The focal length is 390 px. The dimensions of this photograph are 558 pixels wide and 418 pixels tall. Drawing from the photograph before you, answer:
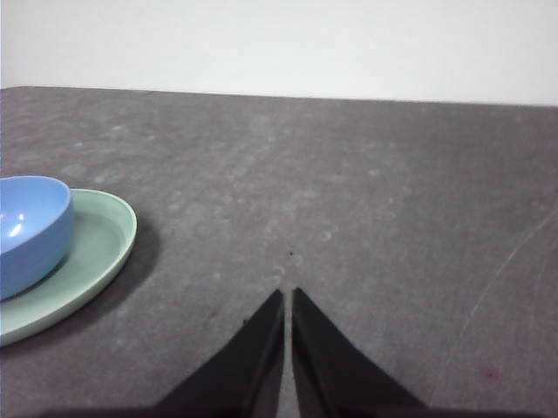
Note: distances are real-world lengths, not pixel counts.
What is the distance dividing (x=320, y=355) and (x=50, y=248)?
0.28 metres

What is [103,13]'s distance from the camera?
2.436ft

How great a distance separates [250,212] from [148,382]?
19.8 cm

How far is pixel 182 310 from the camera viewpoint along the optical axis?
292 mm

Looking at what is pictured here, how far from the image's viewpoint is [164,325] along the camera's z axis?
281 millimetres

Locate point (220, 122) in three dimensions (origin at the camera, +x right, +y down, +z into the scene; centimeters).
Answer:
(-10.7, -14.0, 64.1)

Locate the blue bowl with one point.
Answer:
(30, 230)

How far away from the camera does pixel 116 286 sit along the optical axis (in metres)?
0.32

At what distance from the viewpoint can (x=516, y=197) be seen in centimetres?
40.7

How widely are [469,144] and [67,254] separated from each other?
0.49 meters

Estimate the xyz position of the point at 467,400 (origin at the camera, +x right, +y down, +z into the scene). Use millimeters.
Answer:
(103, 110, 225)

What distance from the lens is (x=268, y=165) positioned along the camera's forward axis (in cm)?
49.7

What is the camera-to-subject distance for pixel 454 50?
0.62 meters

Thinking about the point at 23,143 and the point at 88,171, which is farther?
the point at 23,143

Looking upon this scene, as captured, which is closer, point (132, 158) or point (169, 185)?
point (169, 185)

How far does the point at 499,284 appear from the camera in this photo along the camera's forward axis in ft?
0.99

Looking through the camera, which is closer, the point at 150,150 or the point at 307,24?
the point at 150,150

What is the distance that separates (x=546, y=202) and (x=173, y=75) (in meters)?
0.66
